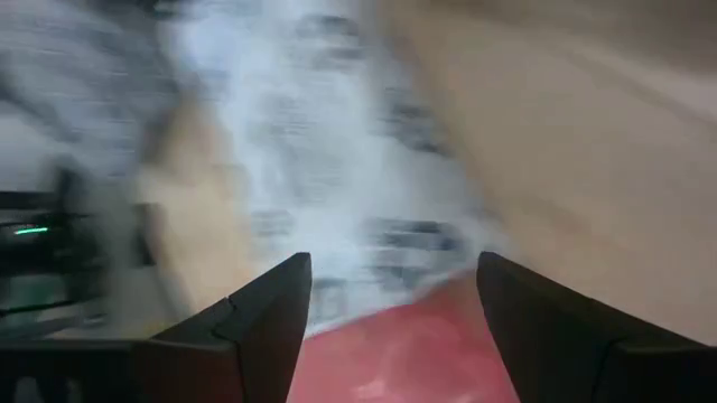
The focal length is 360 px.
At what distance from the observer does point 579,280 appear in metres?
0.12

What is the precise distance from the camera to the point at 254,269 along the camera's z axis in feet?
0.76

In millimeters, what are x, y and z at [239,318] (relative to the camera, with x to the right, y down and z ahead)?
(-22, 20, 65)

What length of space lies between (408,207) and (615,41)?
0.09m

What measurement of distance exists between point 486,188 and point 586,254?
4.0 cm

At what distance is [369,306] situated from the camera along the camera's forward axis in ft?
0.57

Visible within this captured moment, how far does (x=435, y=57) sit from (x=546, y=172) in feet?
0.22

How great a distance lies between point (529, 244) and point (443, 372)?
62 mm

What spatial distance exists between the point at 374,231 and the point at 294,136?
3.12 inches

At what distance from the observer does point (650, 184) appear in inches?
4.29

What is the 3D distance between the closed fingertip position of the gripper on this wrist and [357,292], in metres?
0.07

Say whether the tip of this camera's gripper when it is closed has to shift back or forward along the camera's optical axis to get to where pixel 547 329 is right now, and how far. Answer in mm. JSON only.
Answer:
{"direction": "back", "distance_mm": 36}

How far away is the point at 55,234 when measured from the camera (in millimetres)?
532

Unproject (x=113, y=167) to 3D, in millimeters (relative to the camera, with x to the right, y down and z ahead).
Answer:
(-212, -32, 310)

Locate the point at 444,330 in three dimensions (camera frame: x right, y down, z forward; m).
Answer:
(0.034, 0.051, 0.147)

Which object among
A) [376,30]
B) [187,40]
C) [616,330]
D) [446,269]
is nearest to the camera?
[616,330]

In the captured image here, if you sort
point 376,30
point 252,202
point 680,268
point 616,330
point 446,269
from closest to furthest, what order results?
point 616,330
point 680,268
point 446,269
point 376,30
point 252,202

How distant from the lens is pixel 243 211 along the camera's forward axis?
24.0 cm

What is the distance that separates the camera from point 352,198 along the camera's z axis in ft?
0.59

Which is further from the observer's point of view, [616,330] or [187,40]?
[187,40]

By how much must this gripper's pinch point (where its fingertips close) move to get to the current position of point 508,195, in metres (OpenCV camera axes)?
(0.044, -0.022, 0.025)

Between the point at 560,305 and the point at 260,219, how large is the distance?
18.8 centimetres

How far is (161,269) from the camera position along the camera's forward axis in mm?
317

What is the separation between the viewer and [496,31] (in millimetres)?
139

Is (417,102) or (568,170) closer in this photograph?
(568,170)

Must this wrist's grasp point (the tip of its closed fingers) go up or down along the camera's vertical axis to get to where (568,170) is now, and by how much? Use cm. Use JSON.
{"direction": "up", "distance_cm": 3.0}

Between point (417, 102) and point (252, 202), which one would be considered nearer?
point (417, 102)
